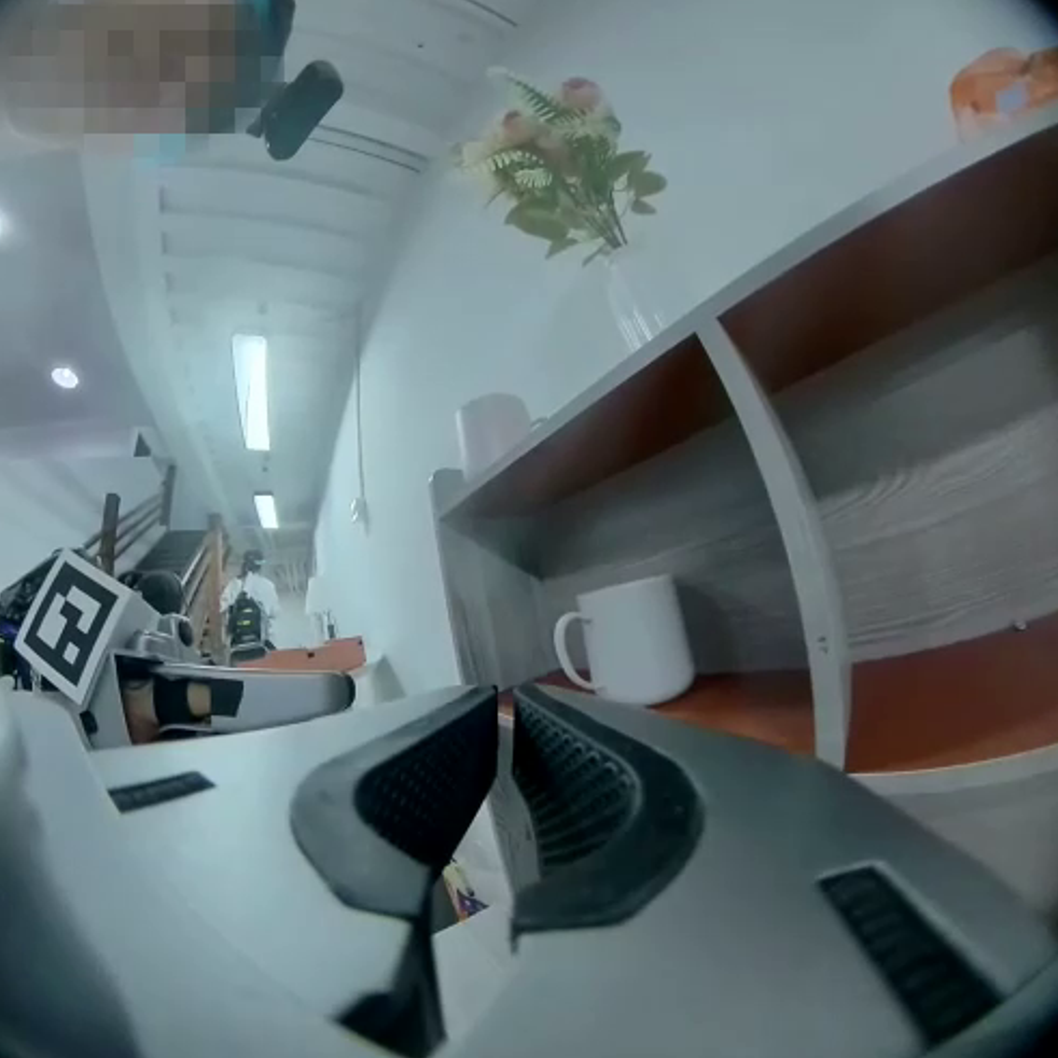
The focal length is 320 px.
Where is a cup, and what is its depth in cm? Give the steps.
Position in the image: (492, 425)
Opposite edges: (459, 447), (522, 405)
Size in the image = √((522 − 459)² + (447 − 405)²) = 76 px
Physical size ≈ 8.0 cm
Depth = focal length × physical size / size in the image = 320 × 8.0 / 76 = 33.7 cm
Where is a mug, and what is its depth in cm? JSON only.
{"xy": [634, 628], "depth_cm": 22.3}
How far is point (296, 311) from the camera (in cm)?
161.9
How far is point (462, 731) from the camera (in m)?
0.085
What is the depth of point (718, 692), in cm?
20.9
